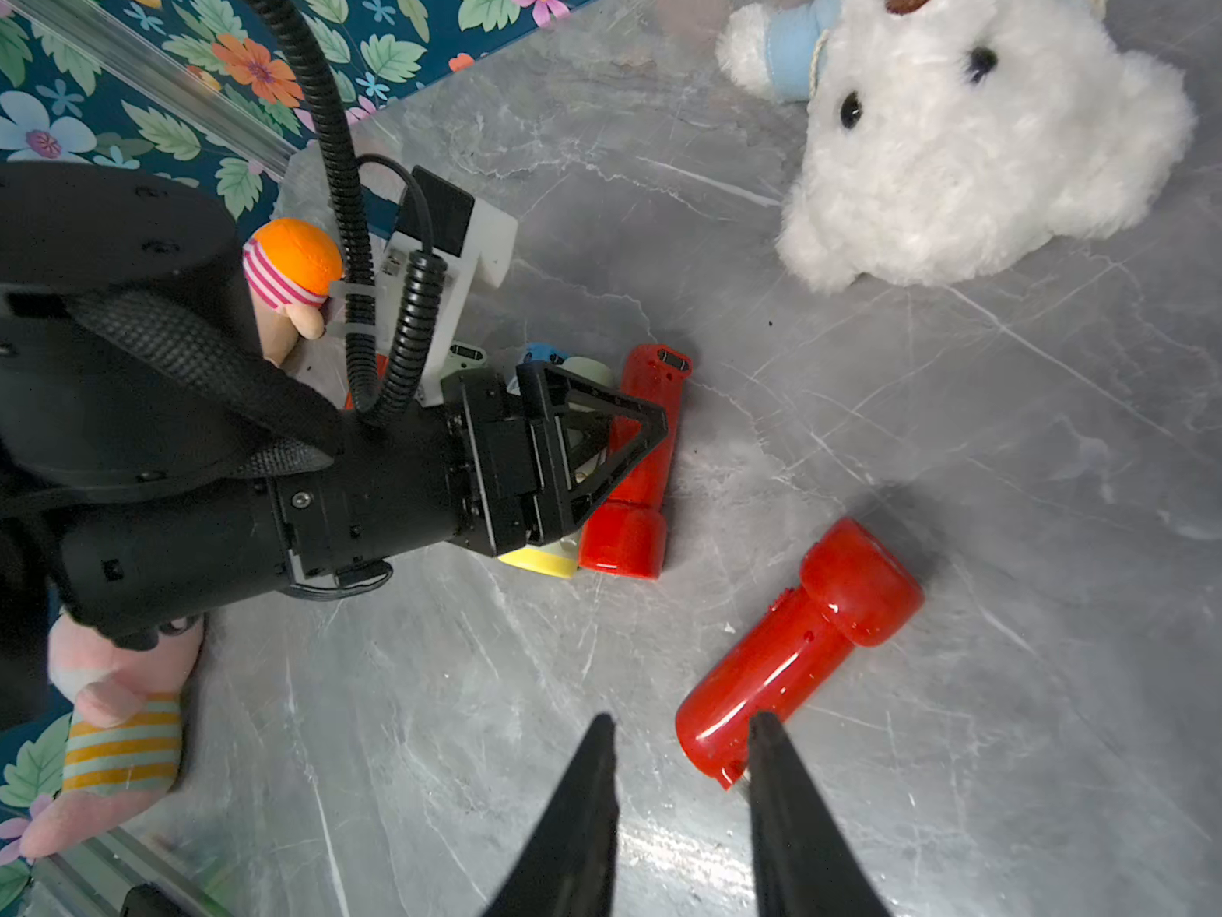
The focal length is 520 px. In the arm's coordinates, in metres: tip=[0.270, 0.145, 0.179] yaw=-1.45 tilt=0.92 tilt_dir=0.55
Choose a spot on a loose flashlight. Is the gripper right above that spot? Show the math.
Loose flashlight: at (787, 660)
Going straight down, the gripper lands at: (851, 685)
Error right in the image ≈ -0.018 m
Error up in the image ≈ 0.010 m
Image right, in the arm's axes = (cos(yaw), sin(yaw)) = (cos(-1.45), sin(-1.45)) = (0.121, -0.993)
Image up, in the arm's axes = (-sin(yaw), cos(yaw)) = (0.993, 0.121)
Move = error right × image right + error up × image up = -0.018 × (0.121, -0.993) + 0.010 × (0.993, 0.121) = (0.008, 0.019) m
Goal = tip + move = (0.270, 0.145) + (0.008, 0.019) = (0.278, 0.164) m
Length of the move = √(0.008² + 0.019²) = 0.021 m
Lined up (within 0.02 m)? 0.021 ≥ 0.02, so no
